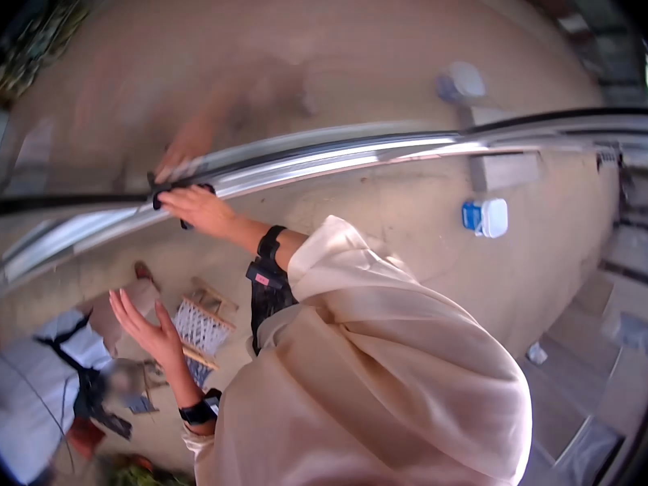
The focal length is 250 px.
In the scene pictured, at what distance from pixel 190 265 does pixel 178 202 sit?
0.913m

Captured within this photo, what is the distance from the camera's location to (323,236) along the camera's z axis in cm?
33.3

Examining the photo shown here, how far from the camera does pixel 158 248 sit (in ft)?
3.432

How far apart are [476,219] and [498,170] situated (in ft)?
1.512

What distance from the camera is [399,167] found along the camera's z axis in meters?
1.384

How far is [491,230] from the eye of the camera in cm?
138.5

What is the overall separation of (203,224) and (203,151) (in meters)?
0.137

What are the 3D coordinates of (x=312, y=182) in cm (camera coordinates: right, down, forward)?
(-6.1, -32.3, 130.2)

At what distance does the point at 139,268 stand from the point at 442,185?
1888mm

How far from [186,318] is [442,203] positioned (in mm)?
1633

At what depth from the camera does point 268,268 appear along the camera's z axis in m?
0.401

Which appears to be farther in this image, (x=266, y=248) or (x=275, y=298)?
(x=275, y=298)

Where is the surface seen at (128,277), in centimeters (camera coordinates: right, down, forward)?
(-112.9, 19.7, 110.7)

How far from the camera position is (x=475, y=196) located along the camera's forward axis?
1538mm

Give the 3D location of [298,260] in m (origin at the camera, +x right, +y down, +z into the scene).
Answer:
(-0.034, 0.023, 0.332)

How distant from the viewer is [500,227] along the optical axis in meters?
1.416

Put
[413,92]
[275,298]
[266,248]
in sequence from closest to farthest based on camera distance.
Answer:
[266,248] → [275,298] → [413,92]

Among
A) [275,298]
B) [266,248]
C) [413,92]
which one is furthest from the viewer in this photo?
[413,92]

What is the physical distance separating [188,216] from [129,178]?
99.3cm

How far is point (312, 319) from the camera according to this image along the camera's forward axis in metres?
0.284

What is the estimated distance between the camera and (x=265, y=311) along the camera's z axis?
1.883 ft

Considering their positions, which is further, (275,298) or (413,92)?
(413,92)
